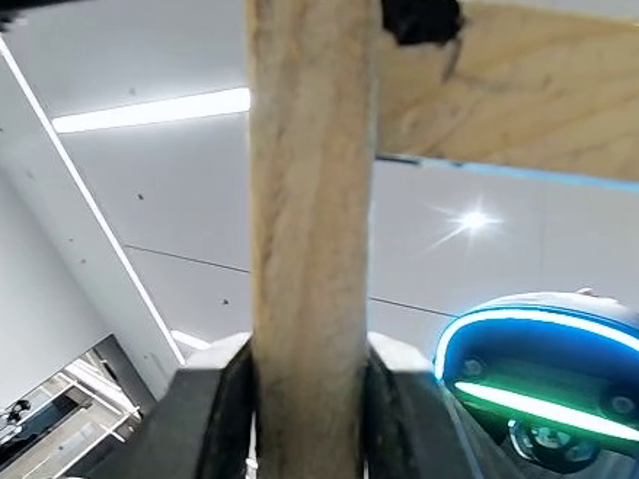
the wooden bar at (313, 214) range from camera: 8.1 centimeters.
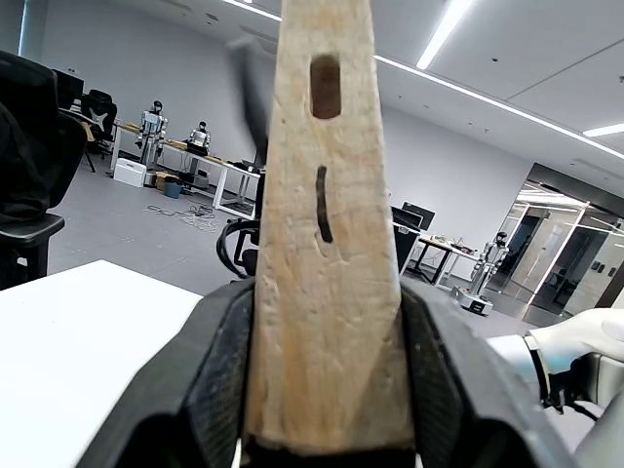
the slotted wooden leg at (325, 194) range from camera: 8.3 centimeters.
